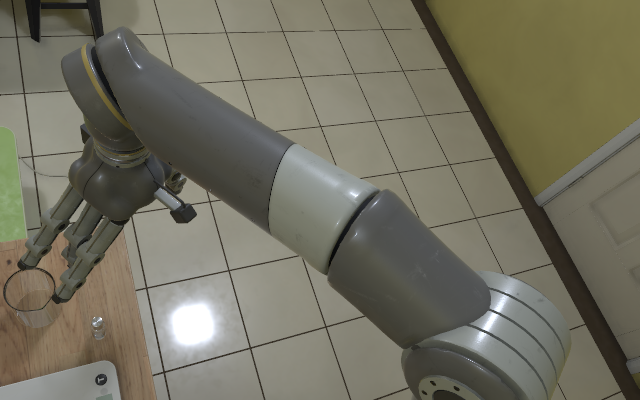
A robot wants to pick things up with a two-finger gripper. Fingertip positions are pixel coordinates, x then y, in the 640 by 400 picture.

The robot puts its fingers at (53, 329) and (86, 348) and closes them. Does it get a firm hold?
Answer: No

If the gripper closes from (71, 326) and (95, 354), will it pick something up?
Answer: No

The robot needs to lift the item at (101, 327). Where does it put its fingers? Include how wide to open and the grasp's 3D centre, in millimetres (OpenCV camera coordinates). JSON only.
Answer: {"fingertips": [[84, 332], [111, 325]], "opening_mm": 42, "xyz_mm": [-361, 210, 852]}

